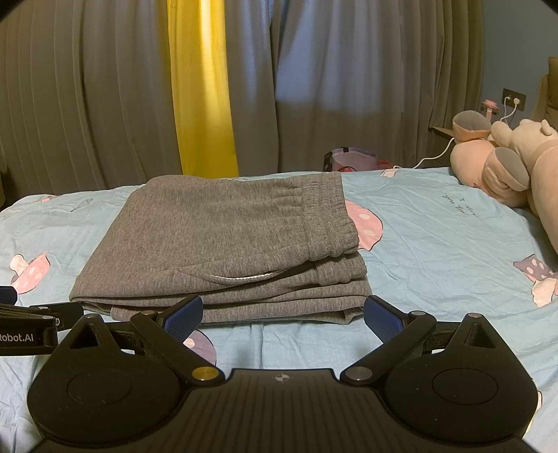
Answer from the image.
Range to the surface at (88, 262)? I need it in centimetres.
about 26.9 centimetres

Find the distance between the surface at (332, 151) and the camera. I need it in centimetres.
about 122.3 centimetres

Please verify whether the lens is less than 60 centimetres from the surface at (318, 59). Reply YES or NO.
NO

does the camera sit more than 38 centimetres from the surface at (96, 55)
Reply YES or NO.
YES

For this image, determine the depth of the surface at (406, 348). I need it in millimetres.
about 65 millimetres

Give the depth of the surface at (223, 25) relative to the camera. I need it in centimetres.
about 78.9 centimetres

